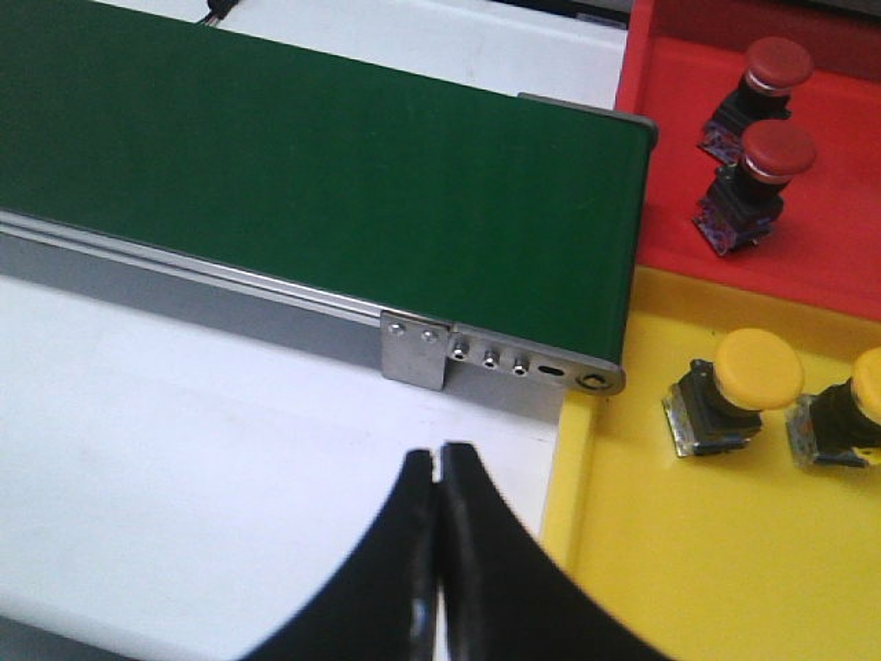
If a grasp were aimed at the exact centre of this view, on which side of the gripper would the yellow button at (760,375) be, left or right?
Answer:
Right.
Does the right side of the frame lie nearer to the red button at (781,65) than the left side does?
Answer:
Yes.
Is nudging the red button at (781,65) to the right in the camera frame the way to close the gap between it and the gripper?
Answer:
No.
